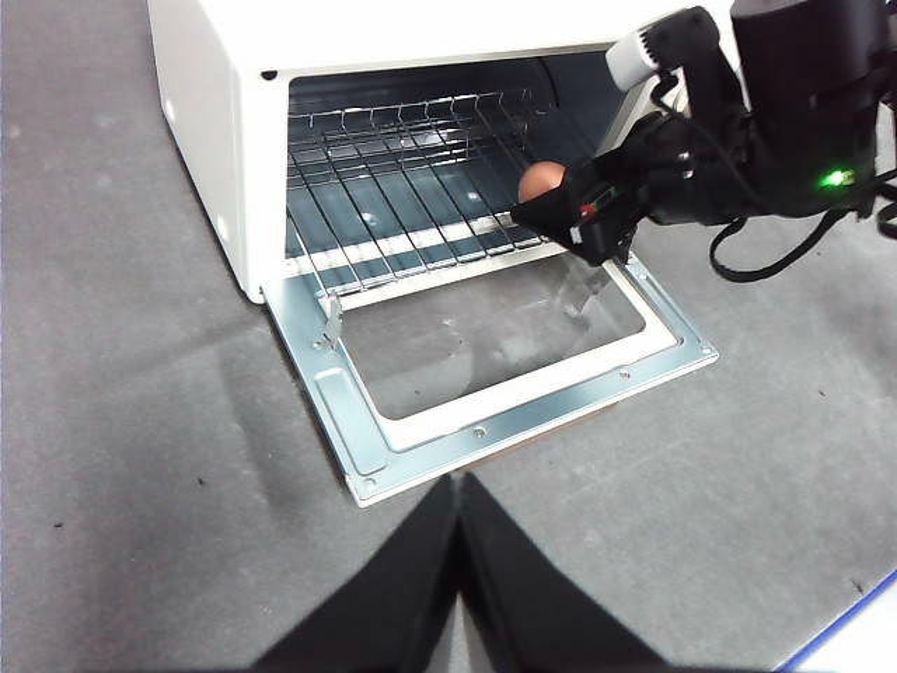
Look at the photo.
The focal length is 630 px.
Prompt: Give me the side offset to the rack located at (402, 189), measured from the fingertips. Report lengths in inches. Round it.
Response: 2 in left

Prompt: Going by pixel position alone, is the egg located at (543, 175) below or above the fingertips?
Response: above

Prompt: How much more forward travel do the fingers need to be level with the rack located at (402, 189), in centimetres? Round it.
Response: 43 cm

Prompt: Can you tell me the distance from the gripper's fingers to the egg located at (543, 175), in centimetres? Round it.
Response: 39 cm

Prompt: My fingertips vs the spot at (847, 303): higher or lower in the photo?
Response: lower

